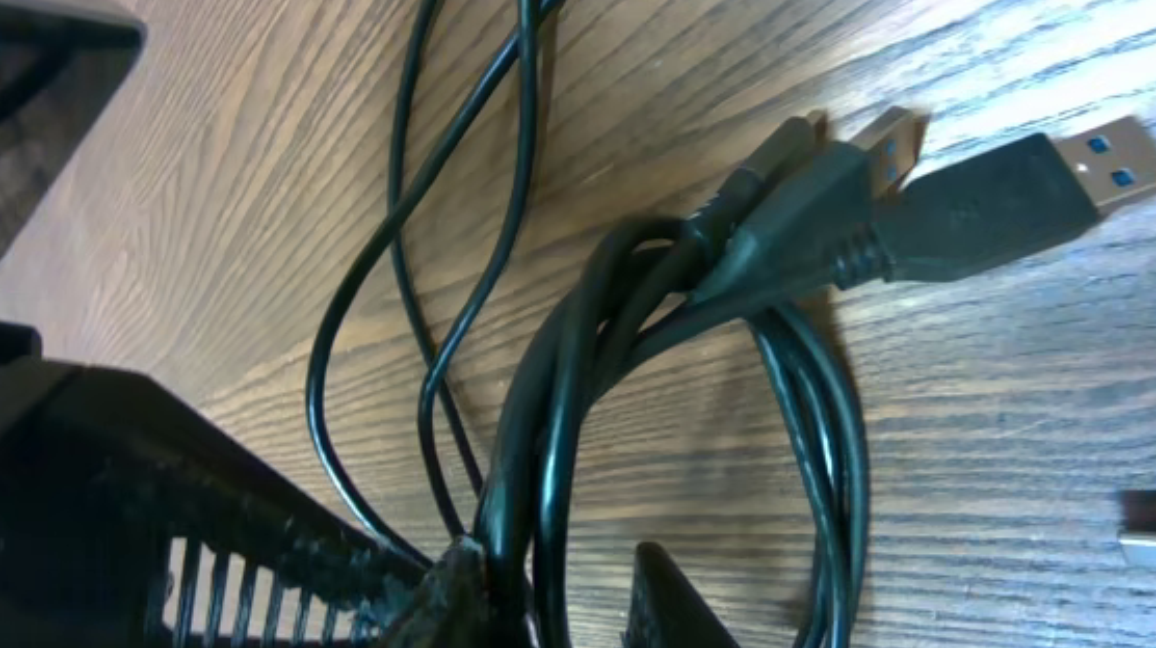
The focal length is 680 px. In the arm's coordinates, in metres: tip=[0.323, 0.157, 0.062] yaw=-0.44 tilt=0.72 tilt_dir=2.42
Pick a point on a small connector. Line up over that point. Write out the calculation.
Small connector: pixel (1123, 171)
Where the gripper would land: (572, 574)
Offset right in the image: about 0.050 m
Offset up in the image: about 0.057 m
Image right, in the arm's axes = (cos(yaw), sin(yaw)) = (cos(-0.44), sin(-0.44)) = (0.905, -0.426)
Image up, in the arm's axes = (-sin(yaw), cos(yaw)) = (0.426, 0.905)
Move = offset right * image right + offset up * image up = 0.050 * (0.905, -0.426) + 0.057 * (0.426, 0.905) = (0.070, 0.030) m
Goal = tip + move = (0.323, 0.157) + (0.070, 0.030) = (0.393, 0.187) m
Length of the move = sqrt(0.070^2 + 0.030^2) = 0.076 m
Already lined up (within 0.02 m)? 0.076 >= 0.02, so no
